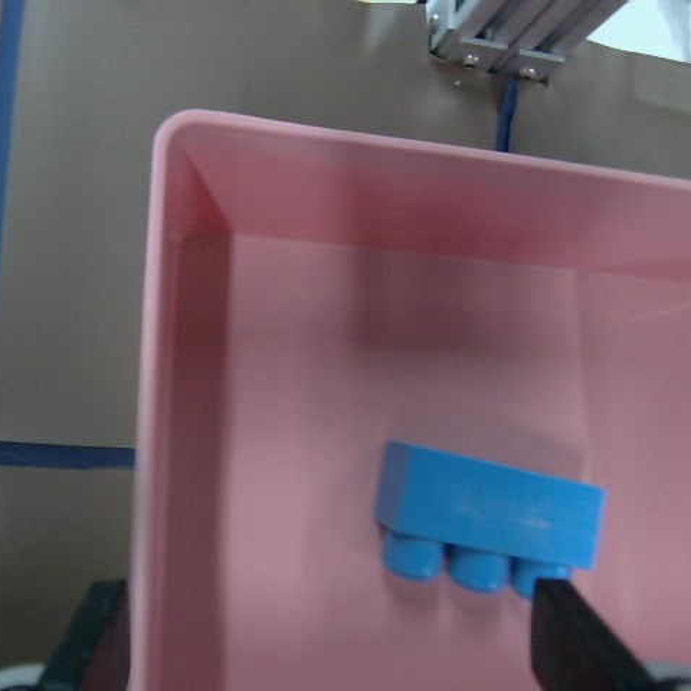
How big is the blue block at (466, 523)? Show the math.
Actual size ≈ 9.9 cm
Endpoints: (378, 505), (595, 550)
Size in pixels = √((595 - 378)² + (550 - 505)²) = 222 px
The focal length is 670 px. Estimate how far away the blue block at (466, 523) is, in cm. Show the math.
Depth = focal length × actual size / size in pixels = 670 × 9.9 / 222 = 29.9 cm
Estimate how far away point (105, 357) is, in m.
0.303
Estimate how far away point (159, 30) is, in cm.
32.0
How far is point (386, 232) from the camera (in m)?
0.309
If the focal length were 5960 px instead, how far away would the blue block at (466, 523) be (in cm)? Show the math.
Depth = focal length × actual size / size in pixels = 5960 × 9.9 / 222 = 265.8 cm
